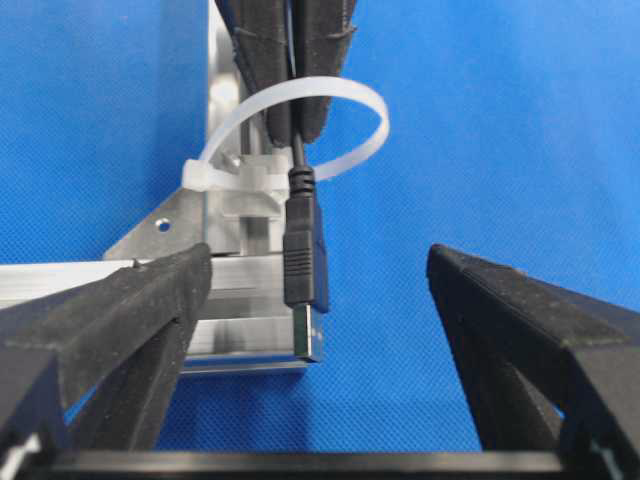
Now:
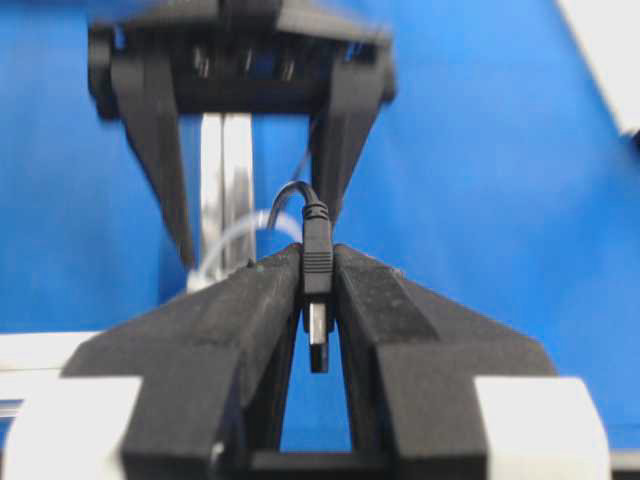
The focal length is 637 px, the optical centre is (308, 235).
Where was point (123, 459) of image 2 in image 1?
out of view
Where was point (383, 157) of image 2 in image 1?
out of view
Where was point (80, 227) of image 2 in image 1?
[32, 81]
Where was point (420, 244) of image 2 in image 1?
[563, 97]
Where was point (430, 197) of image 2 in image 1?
[578, 19]
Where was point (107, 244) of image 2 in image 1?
[73, 107]
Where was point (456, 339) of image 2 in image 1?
on the gripper
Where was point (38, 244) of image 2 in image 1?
out of view
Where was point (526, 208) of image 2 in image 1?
out of view
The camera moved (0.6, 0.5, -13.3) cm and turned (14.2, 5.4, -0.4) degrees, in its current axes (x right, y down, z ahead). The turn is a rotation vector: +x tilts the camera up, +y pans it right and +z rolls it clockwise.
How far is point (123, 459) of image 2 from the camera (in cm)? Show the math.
Match in image 1: out of view, so can't triangulate
Estimated depth ≈ 6.1 cm
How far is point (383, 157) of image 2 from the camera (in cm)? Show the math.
Match in image 1: out of view, so can't triangulate
Estimated depth ≈ 43.4 cm
